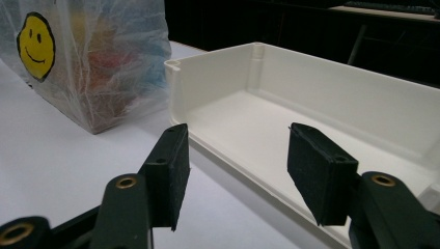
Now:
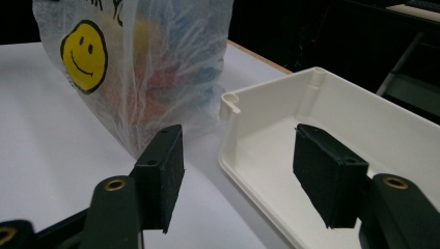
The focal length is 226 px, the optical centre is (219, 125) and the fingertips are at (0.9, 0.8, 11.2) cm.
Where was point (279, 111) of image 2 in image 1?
[229, 84]
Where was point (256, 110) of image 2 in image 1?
[203, 80]
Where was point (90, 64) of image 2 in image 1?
[41, 52]
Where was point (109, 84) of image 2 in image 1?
[58, 64]
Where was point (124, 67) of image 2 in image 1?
[64, 42]
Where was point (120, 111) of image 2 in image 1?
[68, 83]
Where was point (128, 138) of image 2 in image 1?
[79, 107]
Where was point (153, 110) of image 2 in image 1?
[98, 74]
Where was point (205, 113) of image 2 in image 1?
[158, 89]
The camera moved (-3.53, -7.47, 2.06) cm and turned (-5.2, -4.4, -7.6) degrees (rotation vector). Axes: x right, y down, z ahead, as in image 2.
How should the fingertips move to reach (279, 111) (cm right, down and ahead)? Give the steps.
Same point in image 1: (229, 84)
Lens distortion: small
Without the rotation = (229, 84) rotated by (5.2, 4.4, 7.6) degrees = (254, 65)
Disparity in y = 65 - 111 = -46 px
Pixels from centre = 65 - 125 = -60 px
Depth = (focal length * move down - pixels from centre * move ahead) / disparity = (226 * (-7.47) - (-60) * 2.06) / (-46) = (-1688.22 - (-123.6)) / (-46) = -1564.62 / (-46) = 34.0 cm
Right of the camera = (x - centre x) * depth / focal length = (279 - 219) * 34.0 / 226 = 9.0 cm
Down from the camera = (y - centre y) * depth / focal length = (111 - 125) * 34.0 / 226 = -2.1 cm
Offset = (right, down, depth) - fingertips = (9.0, -2.1, 34.0) - (0.9, 0.8, 11.2) = (8.1, -2.9, 22.8) cm
Between the fingers? no
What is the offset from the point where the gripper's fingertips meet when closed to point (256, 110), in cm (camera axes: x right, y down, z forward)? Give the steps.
Same point in image 1: (203, 80)
Lens distortion: small
Without the rotation = (203, 80) rotated by (5.2, 4.4, 7.6) degrees = (228, 58)
Disparity in y = 58 - 110 = -52 px
Pixels from centre = 58 - 125 = -67 px
Depth = (focal length * move down - pixels from centre * move ahead) / disparity = (226 * (-7.47) - (-67) * 2.06) / (-52) = (-1688.22 - (-138.02)) / (-52) = -1550.2 / (-52) = 29.8 cm
Right of the camera = (x - centre x) * depth / focal length = (256 - 219) * 29.8 / 226 = 4.9 cm
Down from the camera = (y - centre y) * depth / focal length = (110 - 125) * 29.8 / 226 = -2.0 cm
Offset = (right, down, depth) - fingertips = (4.9, -2.0, 29.8) - (0.9, 0.8, 11.2) = (4.0, -2.8, 18.6) cm
Between the fingers? no
